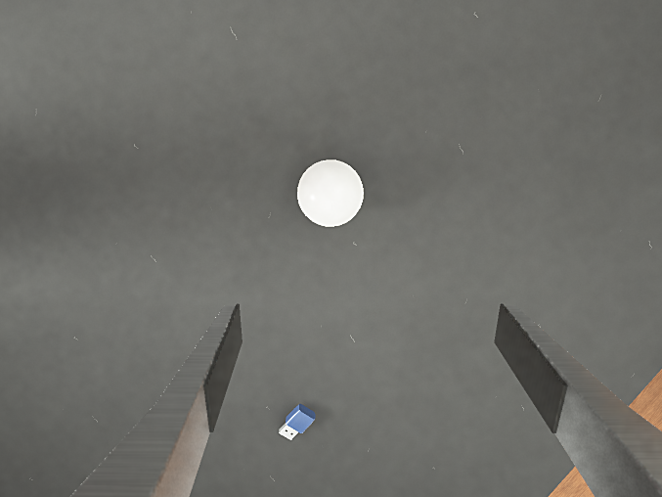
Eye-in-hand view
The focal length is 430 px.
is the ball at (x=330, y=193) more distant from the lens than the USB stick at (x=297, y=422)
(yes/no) no
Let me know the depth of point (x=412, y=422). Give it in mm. roughly 350 millimeters
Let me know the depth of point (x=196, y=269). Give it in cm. roughly 29.7 centimeters
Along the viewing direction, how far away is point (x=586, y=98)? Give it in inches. roughly 10.4 inches
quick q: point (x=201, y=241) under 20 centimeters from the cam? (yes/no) no
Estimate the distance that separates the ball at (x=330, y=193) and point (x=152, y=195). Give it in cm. roughly 12.1 centimeters
